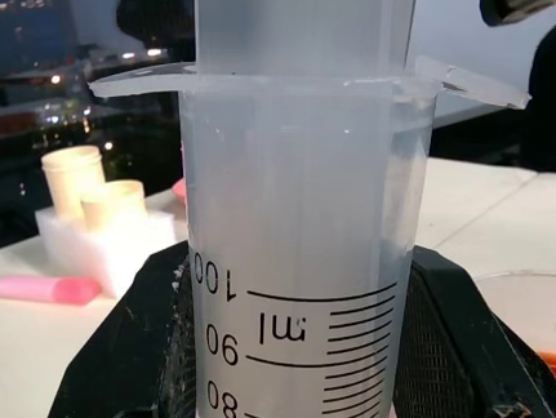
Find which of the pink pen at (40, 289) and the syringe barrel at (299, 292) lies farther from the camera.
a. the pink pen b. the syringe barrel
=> a
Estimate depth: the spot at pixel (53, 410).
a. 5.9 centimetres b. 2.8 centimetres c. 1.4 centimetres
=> a
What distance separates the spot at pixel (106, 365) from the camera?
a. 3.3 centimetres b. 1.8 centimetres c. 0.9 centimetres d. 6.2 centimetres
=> d
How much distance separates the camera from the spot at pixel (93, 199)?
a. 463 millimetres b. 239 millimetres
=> a
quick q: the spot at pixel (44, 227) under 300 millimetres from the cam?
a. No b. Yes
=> a
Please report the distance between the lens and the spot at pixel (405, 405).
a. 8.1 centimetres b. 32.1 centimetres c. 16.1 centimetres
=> a
